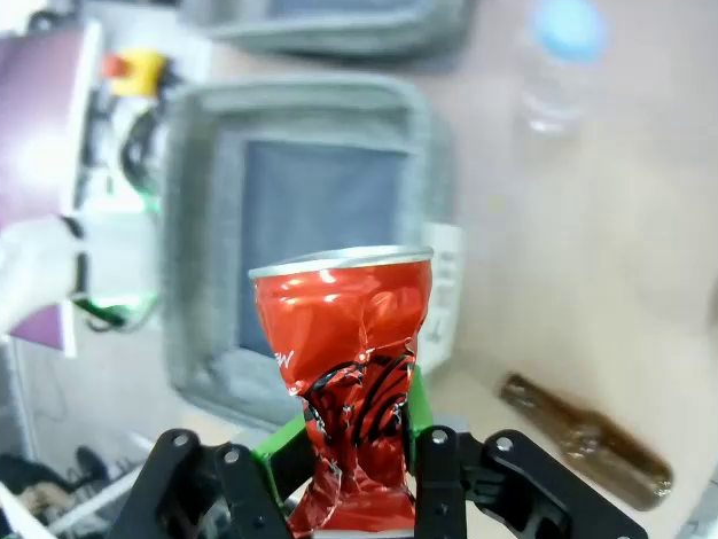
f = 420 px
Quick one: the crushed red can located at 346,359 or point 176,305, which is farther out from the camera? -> point 176,305
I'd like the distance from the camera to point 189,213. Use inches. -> around 14.4 in
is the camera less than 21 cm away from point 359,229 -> no
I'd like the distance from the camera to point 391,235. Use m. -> around 0.347 m
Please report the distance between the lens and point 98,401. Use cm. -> around 181.5 cm
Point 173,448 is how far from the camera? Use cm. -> around 9.7 cm
